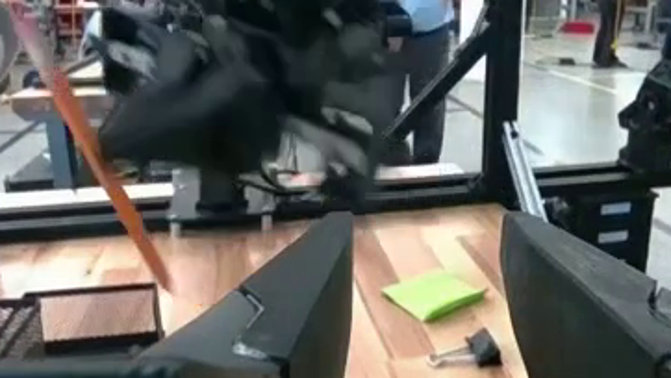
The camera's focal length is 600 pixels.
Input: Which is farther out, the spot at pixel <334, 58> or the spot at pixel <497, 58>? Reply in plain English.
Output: The spot at pixel <497, 58> is deeper.
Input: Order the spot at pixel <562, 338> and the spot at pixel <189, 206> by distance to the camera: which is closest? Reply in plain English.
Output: It looks like the spot at pixel <562, 338> is nearer.
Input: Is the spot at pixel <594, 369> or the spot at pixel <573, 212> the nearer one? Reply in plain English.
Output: That's the spot at pixel <594, 369>.
